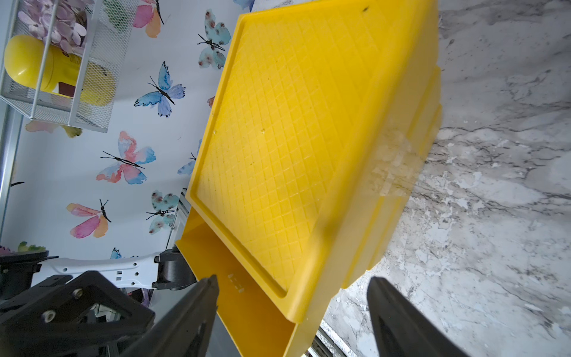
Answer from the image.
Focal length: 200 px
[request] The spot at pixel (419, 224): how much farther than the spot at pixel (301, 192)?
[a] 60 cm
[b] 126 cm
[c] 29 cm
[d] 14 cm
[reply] [d]
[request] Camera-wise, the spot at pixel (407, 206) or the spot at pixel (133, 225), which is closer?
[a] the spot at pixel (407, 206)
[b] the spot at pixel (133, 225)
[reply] [a]
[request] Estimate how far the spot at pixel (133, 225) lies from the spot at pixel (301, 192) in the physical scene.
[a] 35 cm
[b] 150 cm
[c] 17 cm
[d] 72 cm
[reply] [d]
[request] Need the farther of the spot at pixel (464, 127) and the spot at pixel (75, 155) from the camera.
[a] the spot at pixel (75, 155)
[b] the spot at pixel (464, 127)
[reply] [a]
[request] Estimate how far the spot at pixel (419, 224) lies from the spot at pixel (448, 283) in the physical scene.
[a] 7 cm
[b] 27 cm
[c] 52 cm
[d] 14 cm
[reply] [a]
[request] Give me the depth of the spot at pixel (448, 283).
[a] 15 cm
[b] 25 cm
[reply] [b]
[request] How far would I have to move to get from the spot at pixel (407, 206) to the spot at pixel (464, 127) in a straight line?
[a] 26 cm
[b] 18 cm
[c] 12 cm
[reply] [c]
